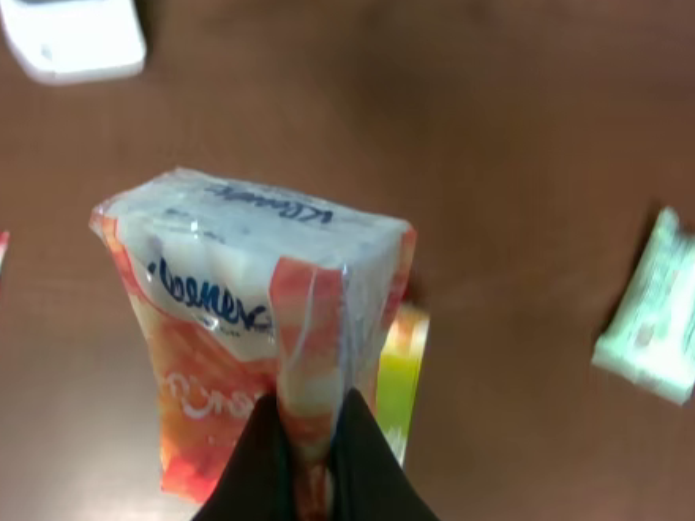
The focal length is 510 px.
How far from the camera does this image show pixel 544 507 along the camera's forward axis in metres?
0.441

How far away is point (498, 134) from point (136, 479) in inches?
16.13

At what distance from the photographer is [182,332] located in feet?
0.323

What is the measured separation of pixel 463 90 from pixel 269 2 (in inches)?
7.25

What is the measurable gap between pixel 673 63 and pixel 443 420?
1.282ft

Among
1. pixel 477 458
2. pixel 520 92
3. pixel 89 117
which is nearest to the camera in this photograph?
pixel 89 117

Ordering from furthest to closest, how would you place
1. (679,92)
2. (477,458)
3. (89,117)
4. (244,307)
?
(679,92) > (477,458) > (89,117) > (244,307)

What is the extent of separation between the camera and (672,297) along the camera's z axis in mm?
466

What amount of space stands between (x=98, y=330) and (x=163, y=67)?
0.219 metres

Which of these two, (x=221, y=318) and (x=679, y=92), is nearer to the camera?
(x=221, y=318)

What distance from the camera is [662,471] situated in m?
0.463

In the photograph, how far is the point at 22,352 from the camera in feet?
1.213

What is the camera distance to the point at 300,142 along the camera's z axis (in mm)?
423

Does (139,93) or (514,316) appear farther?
(514,316)

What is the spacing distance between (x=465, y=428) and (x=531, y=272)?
0.143 metres

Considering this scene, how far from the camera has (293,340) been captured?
7.8 cm

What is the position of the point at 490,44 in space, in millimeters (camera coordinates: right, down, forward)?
(126, -192, 463)

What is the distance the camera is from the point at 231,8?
0.419 m

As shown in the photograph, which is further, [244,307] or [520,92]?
[520,92]

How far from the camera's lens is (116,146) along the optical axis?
1.291 ft

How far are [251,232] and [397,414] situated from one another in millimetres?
321

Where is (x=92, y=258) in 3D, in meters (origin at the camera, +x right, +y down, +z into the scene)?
(-0.200, -0.002, 0.384)

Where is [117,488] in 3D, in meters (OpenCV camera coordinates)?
(-0.175, 0.174, 0.377)
